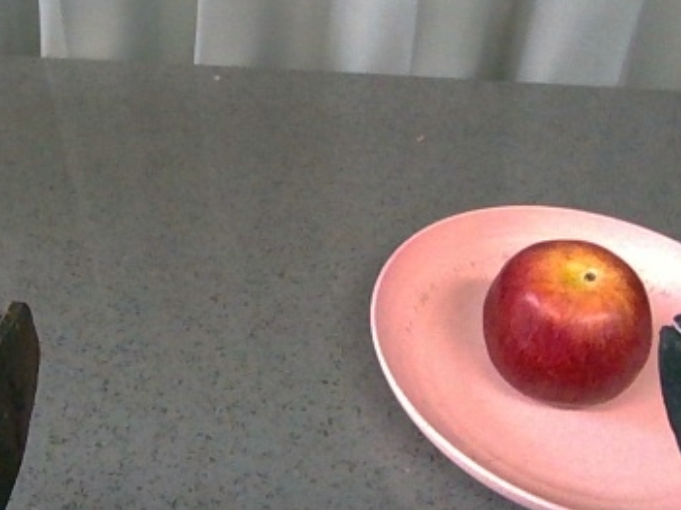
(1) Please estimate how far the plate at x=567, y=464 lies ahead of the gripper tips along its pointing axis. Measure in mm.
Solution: 165 millimetres
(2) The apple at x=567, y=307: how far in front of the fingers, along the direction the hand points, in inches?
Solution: 8.0 inches
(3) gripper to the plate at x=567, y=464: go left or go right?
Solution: Right
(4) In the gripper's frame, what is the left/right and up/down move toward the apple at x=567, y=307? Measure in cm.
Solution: 13.0 centimetres right and 16.4 centimetres down
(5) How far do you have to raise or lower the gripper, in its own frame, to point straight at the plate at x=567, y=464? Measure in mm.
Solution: 227 millimetres down
